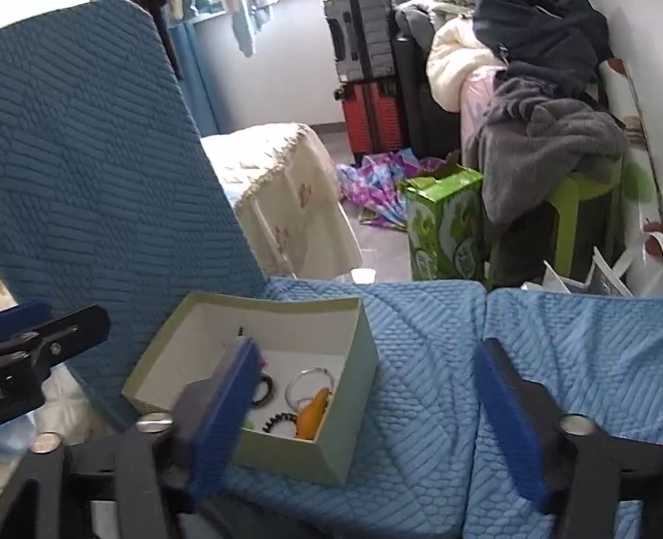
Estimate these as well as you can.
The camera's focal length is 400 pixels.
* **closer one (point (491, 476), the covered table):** point (491, 476)
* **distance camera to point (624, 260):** 631 mm
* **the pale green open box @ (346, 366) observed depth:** 372 mm
